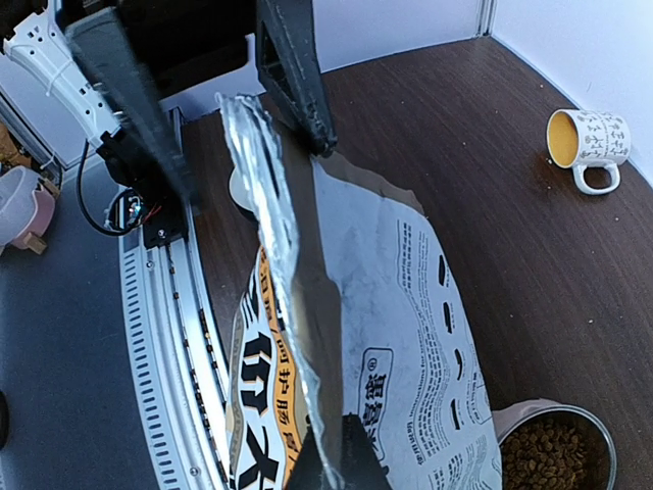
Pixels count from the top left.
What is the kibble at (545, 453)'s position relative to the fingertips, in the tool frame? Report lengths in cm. right: 18.9 centimetres; down: 17.8 centimetres; forward: 7.2 centimetres
